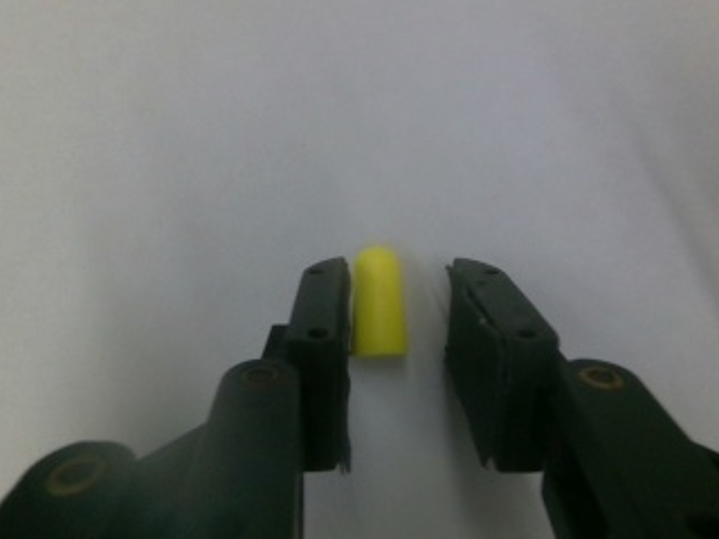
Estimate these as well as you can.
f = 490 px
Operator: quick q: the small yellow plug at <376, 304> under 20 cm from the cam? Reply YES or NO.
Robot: YES
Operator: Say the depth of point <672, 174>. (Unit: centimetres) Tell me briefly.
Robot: That's 11.4 cm.
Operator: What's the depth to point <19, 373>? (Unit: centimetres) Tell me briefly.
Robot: Somewhere near 12.0 cm.
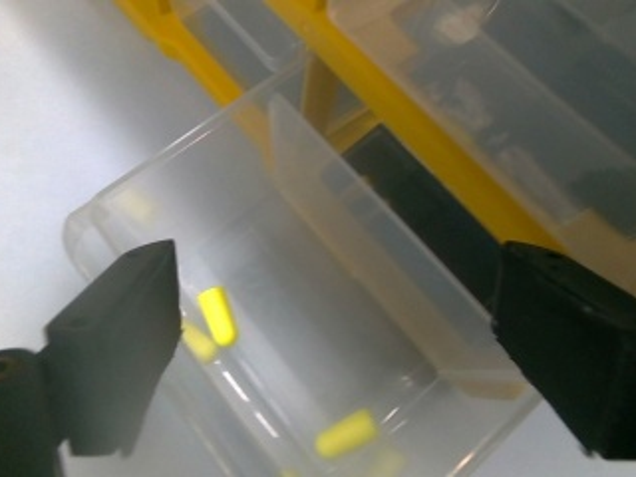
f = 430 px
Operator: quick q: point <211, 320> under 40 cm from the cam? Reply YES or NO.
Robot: YES
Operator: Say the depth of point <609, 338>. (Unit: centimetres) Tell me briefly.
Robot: That's 6.4 cm.
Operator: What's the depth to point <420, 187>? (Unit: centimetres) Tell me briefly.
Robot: Somewhere near 23.9 cm.
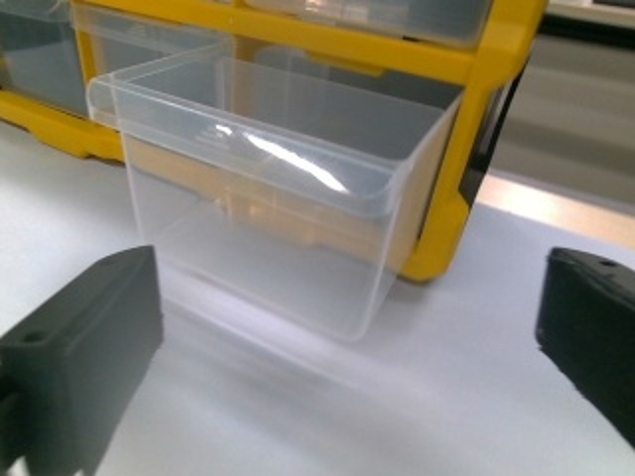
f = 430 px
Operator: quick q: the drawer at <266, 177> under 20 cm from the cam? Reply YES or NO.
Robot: YES
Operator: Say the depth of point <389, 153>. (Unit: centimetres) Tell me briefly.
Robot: That's 20.6 cm.
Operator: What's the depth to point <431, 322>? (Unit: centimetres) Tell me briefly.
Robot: Somewhere near 21.7 cm.
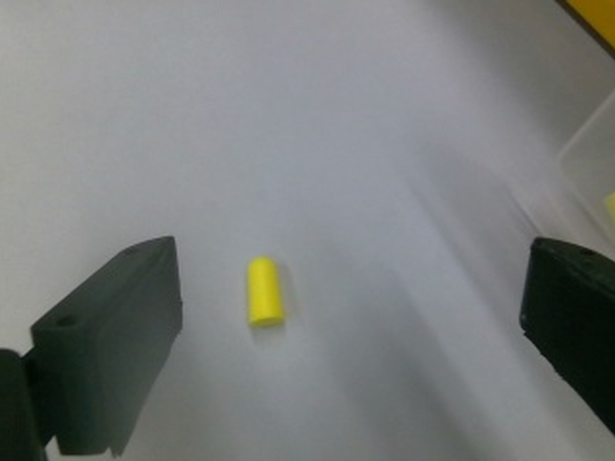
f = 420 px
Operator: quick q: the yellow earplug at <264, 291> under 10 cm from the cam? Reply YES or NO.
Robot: NO
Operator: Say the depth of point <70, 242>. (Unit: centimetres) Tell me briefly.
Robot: That's 16.6 cm.
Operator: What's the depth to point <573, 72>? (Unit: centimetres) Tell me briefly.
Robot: Somewhere near 18.9 cm.
